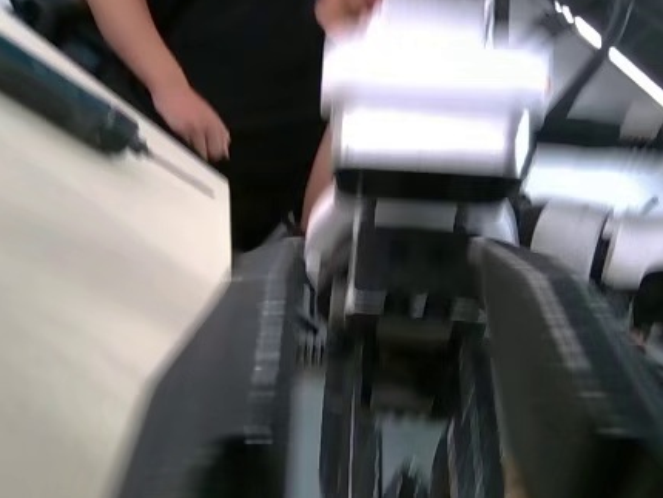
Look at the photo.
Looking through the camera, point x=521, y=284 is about 8.0 cm away.
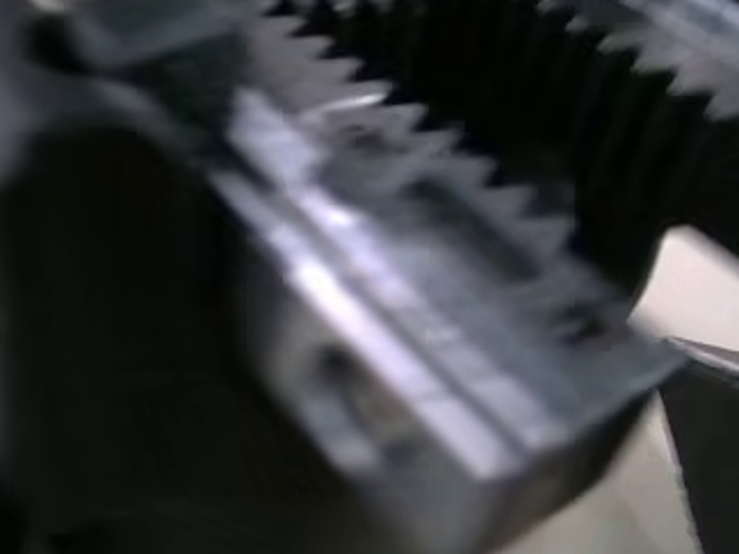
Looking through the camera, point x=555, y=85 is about 6.5 cm away.
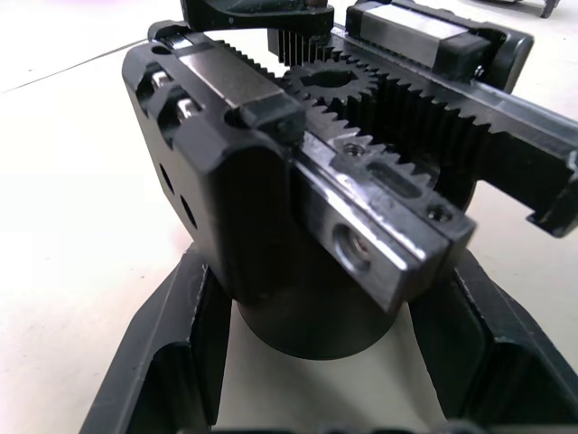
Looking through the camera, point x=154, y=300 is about 6.6 cm away.
